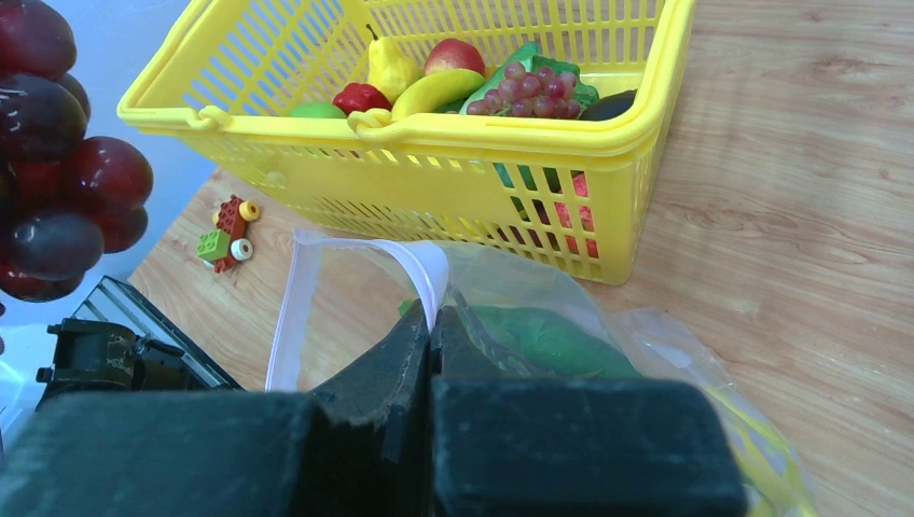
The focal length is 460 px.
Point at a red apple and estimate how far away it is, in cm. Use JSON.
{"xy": [455, 54], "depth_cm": 52.9}
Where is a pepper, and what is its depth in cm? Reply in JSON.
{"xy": [360, 97], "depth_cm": 53.9}
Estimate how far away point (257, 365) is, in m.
0.52
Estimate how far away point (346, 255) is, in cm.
54.9
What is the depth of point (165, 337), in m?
0.60
